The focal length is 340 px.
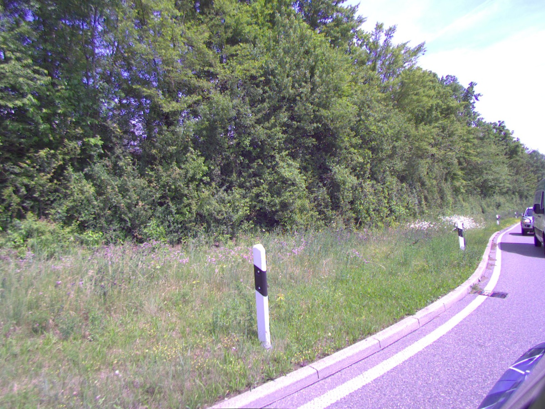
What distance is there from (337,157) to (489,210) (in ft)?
127

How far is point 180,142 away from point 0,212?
6009 mm

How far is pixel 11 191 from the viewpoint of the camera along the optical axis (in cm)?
1053

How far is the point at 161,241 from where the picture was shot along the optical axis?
9749 millimetres

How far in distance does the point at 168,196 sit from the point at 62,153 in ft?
11.5

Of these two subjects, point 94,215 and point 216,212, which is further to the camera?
point 216,212

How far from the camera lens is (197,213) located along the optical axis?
11.7 metres

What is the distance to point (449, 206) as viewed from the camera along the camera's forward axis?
31.2m

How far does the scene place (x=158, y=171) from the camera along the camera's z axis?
10.8m

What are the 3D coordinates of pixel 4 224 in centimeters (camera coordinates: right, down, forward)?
(-761, 56, 911)

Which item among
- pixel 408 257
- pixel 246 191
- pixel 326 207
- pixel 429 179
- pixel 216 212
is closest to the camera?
pixel 408 257

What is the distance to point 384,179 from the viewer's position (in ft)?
67.9

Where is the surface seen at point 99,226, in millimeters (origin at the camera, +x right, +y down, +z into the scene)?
(-5177, 628, 9767)

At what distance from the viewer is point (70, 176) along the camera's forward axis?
31.3ft

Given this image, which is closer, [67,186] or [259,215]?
[67,186]

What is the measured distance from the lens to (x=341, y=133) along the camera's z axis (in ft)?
56.0

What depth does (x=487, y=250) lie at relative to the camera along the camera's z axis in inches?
449

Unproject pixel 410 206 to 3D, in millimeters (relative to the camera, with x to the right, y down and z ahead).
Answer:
(9056, 141, 23061)

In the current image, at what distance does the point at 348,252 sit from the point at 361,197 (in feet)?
34.7

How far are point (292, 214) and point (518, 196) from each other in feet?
230

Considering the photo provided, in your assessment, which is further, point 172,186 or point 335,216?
point 335,216

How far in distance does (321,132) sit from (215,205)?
23.7 ft

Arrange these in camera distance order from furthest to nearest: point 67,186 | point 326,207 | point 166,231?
point 326,207
point 166,231
point 67,186
